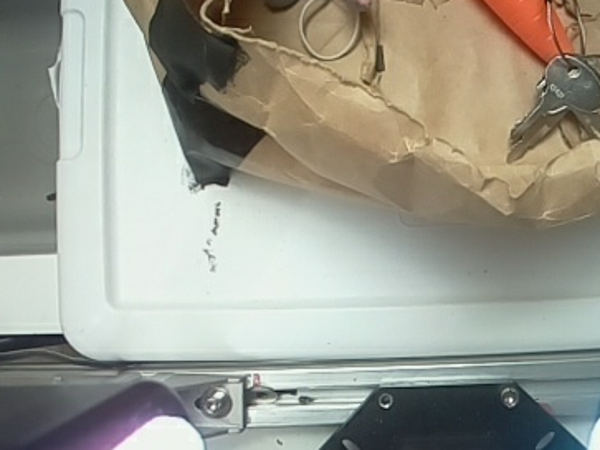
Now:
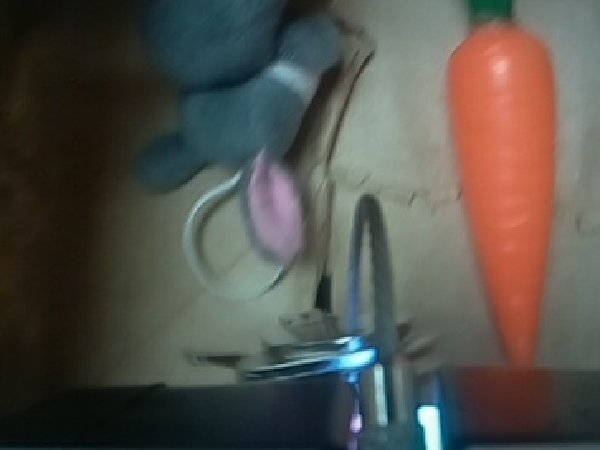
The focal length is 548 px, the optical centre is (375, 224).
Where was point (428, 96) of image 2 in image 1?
out of view
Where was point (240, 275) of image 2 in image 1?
[331, 48]
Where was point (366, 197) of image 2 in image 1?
[397, 1]
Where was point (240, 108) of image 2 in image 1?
out of view
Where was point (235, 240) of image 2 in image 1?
[324, 33]
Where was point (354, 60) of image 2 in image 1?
out of view
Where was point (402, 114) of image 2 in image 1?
out of view
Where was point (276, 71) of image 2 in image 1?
out of view
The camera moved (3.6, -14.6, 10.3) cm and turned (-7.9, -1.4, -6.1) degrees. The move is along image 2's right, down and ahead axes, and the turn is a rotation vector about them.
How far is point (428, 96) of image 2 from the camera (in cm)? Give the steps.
Same point in image 1: out of view, so can't triangulate
Depth by eye ≈ 16.4 cm
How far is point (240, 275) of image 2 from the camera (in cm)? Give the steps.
Same point in image 1: (331, 48)
Lens distortion: small
With the camera's turn undone = (331, 48) rotated by (7.9, 1.4, 6.1) degrees = (366, -43)
Parallax in y = -43 − 275 = -318 px
Pixels from centre = -43 − 224 = -267 px
Depth = (focal length × move down − pixels from centre × move ahead) / parallax = (548 × (-14.6) − (-267) × 10.3) / (-318) = (-8000.8 − (-2750.1)) / (-318) = -5250.7 / (-318) = 16.5 cm
